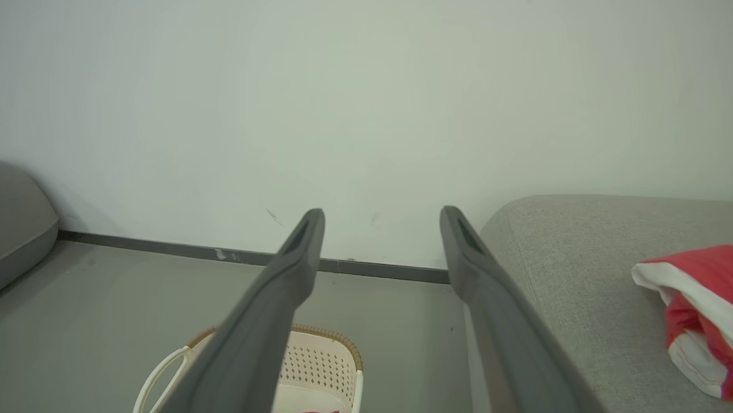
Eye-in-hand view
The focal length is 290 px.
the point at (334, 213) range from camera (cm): 69.2
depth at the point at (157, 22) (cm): 53.1
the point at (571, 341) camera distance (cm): 24.7
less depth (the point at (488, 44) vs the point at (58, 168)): point at (488, 44)
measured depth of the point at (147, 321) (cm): 69.3
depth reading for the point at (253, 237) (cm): 79.8
